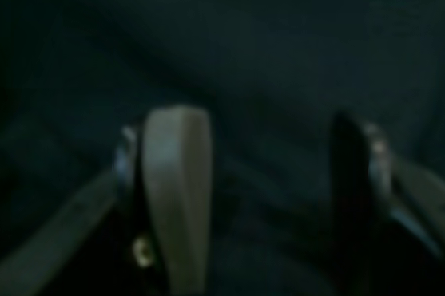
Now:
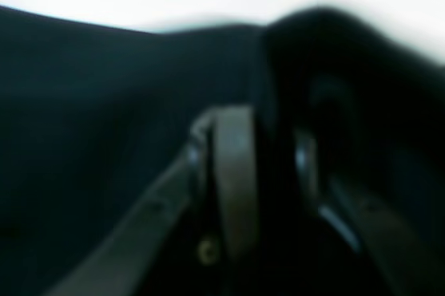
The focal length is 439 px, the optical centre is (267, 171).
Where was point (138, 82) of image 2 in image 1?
out of view
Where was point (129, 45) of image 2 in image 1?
out of view
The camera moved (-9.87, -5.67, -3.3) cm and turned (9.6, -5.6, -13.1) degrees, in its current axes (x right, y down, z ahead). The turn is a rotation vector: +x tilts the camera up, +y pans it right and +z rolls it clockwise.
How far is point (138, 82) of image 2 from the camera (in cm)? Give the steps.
In image 1: out of view, so can't triangulate
Estimated depth ≈ 20.7 cm
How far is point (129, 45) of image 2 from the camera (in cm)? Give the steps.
In image 1: out of view, so can't triangulate
Estimated depth ≈ 21.6 cm
